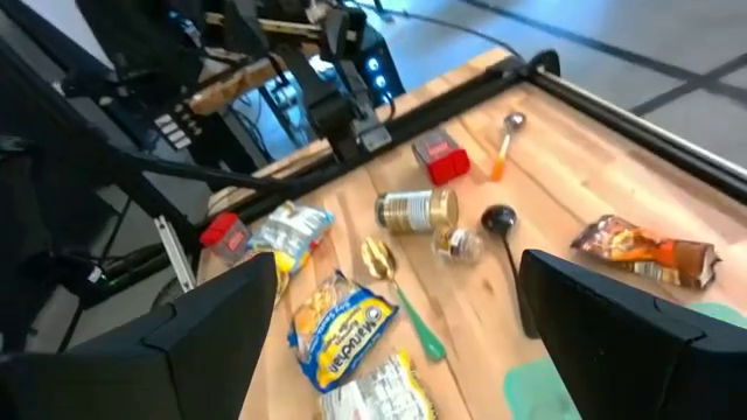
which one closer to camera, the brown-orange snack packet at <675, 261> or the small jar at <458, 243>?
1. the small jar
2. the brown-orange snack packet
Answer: 2.
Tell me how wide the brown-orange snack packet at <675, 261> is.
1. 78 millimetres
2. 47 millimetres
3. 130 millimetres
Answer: 2.
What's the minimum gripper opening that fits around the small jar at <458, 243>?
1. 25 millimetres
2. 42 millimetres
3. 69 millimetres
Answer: 2.
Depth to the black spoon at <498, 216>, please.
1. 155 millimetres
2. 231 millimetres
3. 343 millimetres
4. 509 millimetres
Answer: 4.
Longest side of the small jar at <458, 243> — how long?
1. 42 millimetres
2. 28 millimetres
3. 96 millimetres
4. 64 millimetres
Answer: 4.
